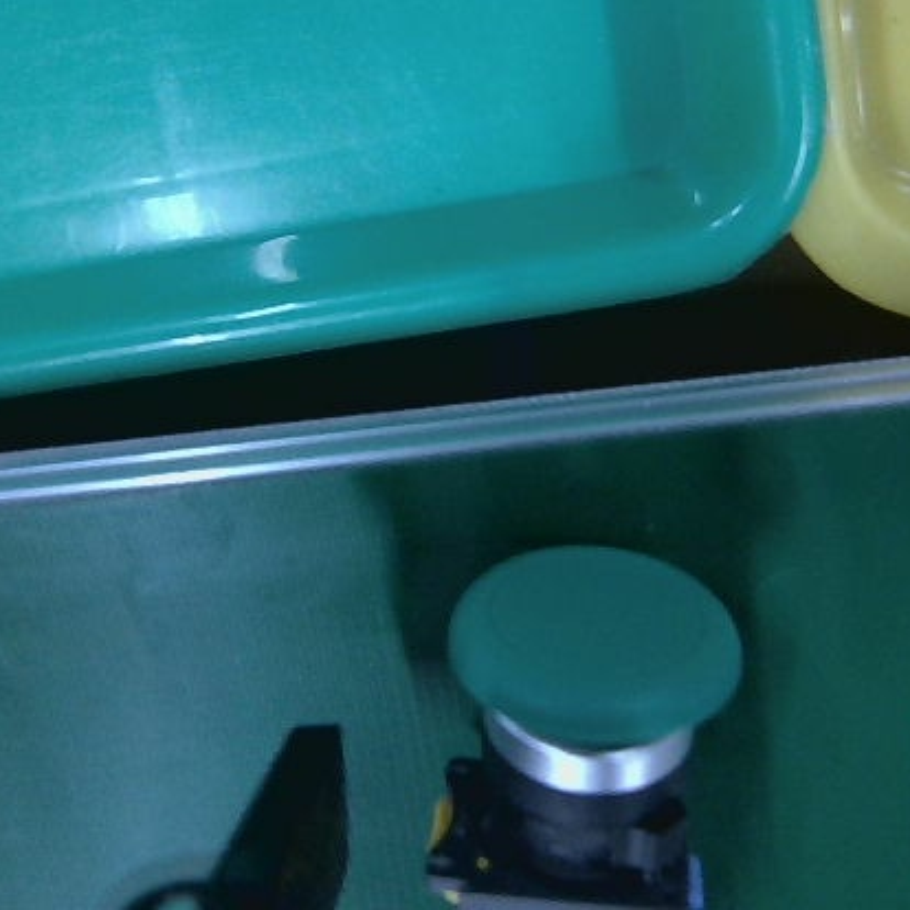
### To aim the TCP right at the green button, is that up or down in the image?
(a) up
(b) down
a

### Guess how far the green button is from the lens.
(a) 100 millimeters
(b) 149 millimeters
b

